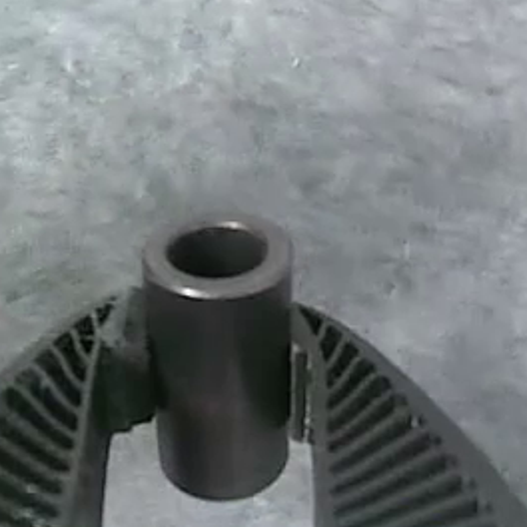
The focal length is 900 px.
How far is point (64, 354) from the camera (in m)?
0.117
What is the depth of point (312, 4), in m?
0.281
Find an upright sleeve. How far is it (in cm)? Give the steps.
Pixel: (218, 384)
Edges: (189, 226), (210, 499)
Size in the image = √((210 - 189)² + (499 - 226)²) = 274 px
True size ≈ 4.0 cm
Depth = focal length × true size / size in the image = 900 × 4.0 / 274 = 13.1 cm
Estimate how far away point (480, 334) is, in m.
0.234
